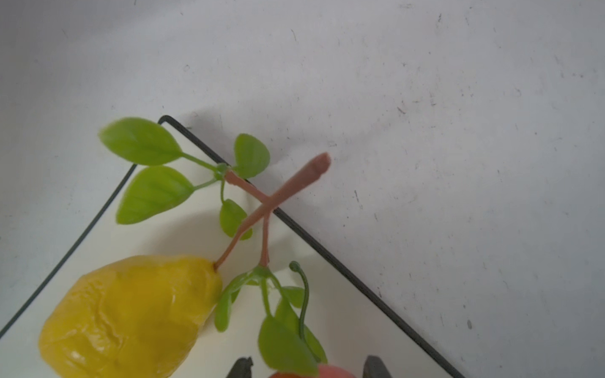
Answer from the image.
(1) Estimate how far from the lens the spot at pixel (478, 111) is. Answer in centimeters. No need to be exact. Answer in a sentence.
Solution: The spot at pixel (478, 111) has a depth from the camera of 16 centimeters.
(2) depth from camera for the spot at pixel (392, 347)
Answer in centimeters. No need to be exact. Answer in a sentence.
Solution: The spot at pixel (392, 347) is at a depth of 13 centimeters.
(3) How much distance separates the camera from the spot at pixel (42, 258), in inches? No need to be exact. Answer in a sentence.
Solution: Along the camera's viewing axis, the spot at pixel (42, 258) is 6 inches out.
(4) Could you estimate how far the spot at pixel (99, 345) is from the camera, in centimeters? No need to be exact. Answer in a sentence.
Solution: The distance from the camera to the spot at pixel (99, 345) is 9 centimeters.
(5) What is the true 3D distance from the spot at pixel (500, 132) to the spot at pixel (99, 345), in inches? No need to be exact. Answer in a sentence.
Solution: The straight-line distance between the spot at pixel (500, 132) and the spot at pixel (99, 345) is 8 inches.
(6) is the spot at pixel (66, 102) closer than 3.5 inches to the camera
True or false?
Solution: false
